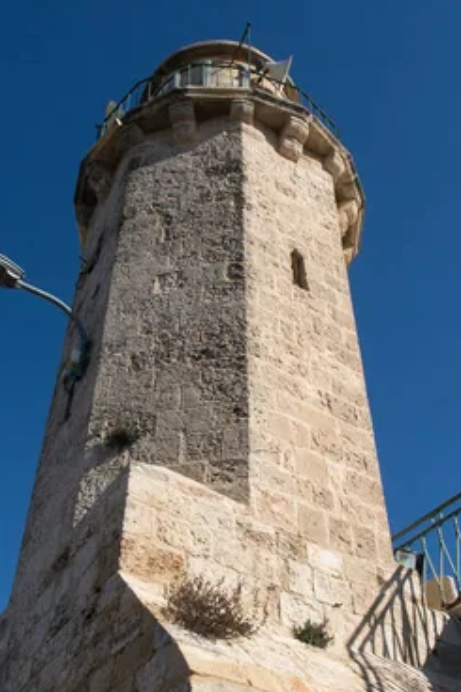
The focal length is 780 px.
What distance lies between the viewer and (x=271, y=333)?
6.09 meters

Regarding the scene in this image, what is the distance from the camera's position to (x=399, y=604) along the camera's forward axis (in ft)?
16.3

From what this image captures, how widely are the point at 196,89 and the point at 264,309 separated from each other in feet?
10.3

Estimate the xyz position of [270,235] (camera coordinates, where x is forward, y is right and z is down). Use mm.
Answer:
(6986, 343, -954)

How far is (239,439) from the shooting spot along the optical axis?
17.2 feet

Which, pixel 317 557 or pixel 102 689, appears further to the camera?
pixel 317 557

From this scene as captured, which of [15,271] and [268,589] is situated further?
[15,271]

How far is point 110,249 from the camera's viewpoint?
7233 millimetres

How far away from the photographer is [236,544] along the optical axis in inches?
176

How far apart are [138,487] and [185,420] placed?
114 cm

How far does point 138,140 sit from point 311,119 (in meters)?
1.82

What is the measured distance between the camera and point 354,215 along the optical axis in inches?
359

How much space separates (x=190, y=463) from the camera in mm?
5189

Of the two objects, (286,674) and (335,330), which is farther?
(335,330)

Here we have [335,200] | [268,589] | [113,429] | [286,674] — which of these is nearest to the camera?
[286,674]

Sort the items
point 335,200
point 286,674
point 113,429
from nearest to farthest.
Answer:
point 286,674
point 113,429
point 335,200

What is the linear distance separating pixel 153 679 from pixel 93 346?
142 inches

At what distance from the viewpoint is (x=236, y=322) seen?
6045 millimetres

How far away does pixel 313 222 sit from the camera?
7.68 meters

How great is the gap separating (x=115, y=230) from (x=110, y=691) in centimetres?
468

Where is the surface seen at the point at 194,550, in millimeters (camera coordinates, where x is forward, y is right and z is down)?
(4273, -199, 1137)

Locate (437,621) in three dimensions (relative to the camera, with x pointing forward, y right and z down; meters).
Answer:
(5.14, 1.39, 1.85)

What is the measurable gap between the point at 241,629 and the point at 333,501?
176 cm
